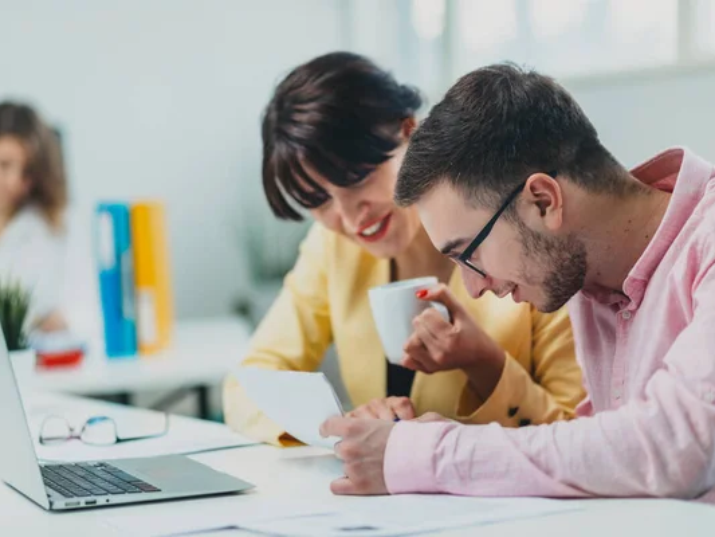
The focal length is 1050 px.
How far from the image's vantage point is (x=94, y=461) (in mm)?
1535

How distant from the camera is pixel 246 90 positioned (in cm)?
433

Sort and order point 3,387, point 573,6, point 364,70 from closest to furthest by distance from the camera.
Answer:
point 3,387
point 364,70
point 573,6

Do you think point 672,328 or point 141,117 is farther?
point 141,117

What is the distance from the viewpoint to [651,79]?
3.02 meters

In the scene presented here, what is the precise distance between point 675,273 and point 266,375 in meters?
0.56

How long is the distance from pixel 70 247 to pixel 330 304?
1.83 meters

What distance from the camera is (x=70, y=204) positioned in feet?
12.3

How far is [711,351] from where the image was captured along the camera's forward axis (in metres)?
1.11

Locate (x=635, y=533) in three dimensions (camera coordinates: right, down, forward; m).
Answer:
(0.27, 0.26, 1.03)

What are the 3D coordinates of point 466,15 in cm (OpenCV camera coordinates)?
(41, -96, 399)

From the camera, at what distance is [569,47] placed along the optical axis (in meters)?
3.53

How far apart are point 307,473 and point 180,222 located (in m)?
2.92

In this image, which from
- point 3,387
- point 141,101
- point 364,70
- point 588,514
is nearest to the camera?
point 588,514

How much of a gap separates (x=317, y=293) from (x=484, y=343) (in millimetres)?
495

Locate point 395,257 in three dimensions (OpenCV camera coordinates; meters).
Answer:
(0.07, -0.02, 1.96)

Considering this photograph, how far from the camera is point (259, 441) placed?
168 cm

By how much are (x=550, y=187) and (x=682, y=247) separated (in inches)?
6.8

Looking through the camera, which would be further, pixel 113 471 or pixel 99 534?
pixel 113 471

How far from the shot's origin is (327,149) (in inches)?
70.3

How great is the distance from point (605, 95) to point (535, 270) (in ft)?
6.60

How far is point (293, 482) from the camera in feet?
4.58

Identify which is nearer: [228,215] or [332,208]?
[332,208]
